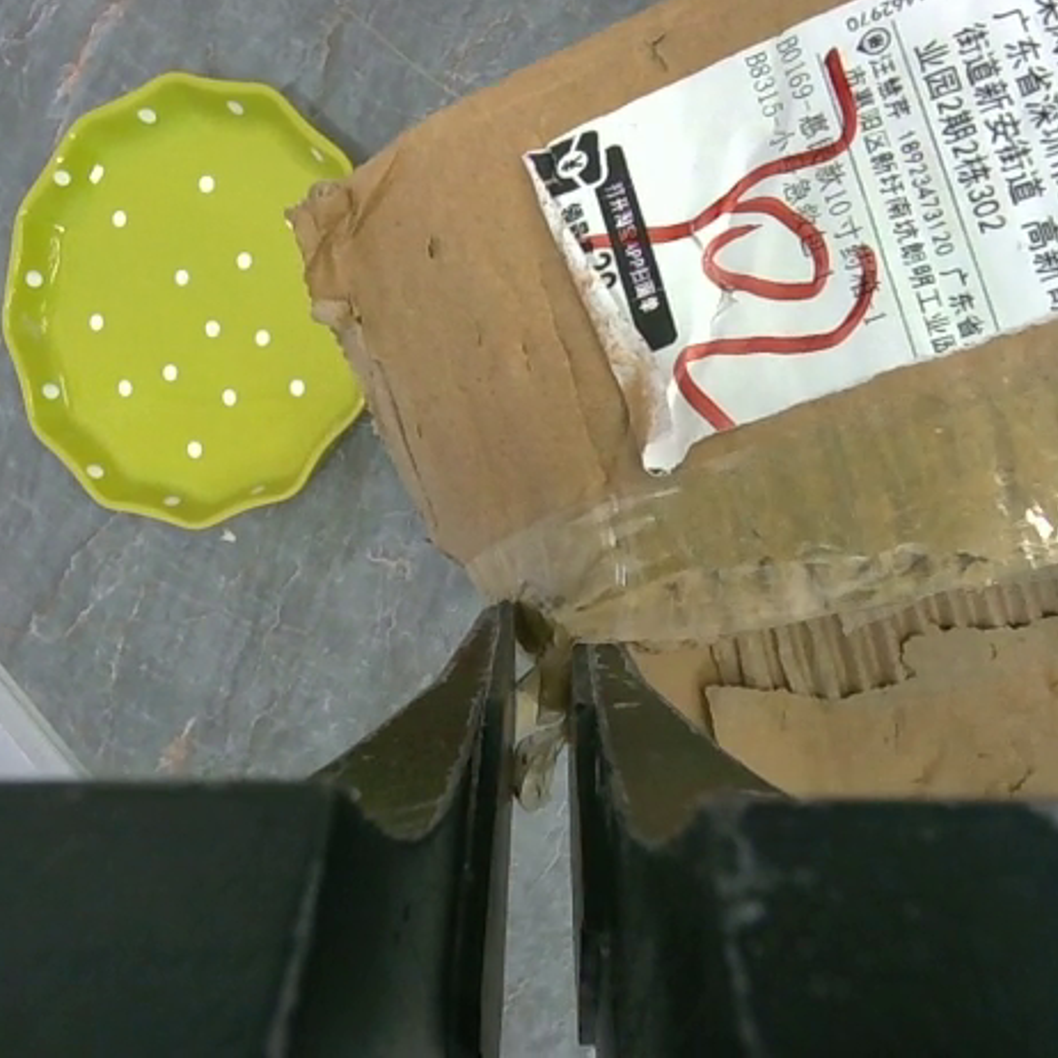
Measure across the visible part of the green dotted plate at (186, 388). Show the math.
Real size ≈ 19.6 cm
Opposite edges: (168, 74), (191, 524)
Size in pixels = sqrt((191 - 168)^2 + (524 - 74)^2) = 451 px
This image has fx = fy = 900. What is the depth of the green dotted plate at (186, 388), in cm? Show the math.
Distance = focal length * real size / size in pixels = 900 * 19.6 / 451 = 39.1 cm
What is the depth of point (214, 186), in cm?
40.0
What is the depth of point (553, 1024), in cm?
39.7
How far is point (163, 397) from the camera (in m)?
0.41
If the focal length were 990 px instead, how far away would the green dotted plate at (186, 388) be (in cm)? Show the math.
Distance = focal length * real size / size in pixels = 990 * 19.6 / 451 = 43.0 cm
